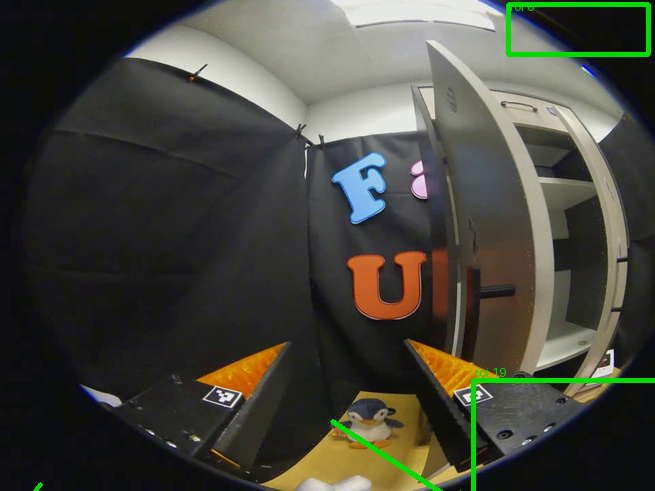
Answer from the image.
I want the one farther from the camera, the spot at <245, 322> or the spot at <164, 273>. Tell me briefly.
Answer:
That's the spot at <245, 322>.
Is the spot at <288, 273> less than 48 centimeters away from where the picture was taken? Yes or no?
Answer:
no
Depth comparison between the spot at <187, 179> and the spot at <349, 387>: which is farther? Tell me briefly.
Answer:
The spot at <349, 387>.
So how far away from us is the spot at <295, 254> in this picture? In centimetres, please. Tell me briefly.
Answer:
The spot at <295, 254> sits about 92.8 centimeters away.
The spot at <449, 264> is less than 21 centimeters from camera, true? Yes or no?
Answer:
no
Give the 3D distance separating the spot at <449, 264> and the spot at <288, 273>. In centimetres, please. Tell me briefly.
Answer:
They're about 66.7 centimeters apart.
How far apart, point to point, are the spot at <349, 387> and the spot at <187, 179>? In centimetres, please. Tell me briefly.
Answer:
Roughly 121.1 centimeters.
